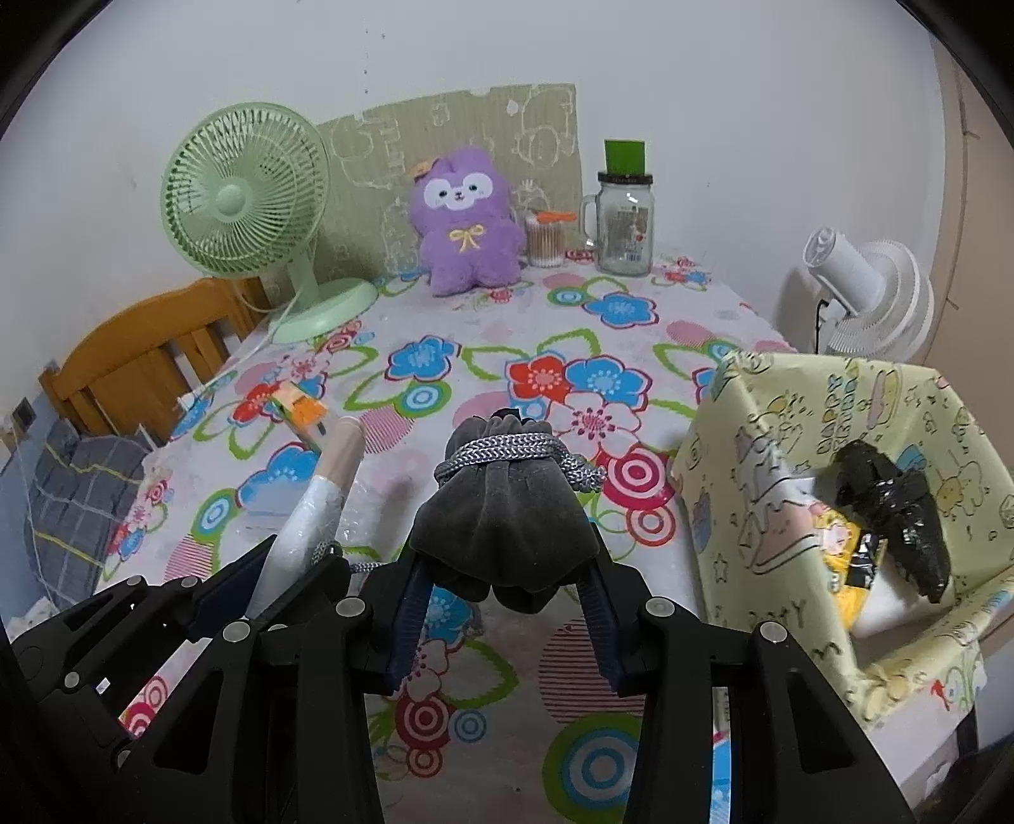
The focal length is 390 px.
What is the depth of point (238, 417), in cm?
34.5
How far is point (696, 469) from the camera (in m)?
0.18
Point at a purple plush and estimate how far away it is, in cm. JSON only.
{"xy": [459, 210], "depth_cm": 43.2}
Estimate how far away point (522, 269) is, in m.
0.53
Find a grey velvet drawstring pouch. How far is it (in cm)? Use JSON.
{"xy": [508, 527], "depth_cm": 9.6}
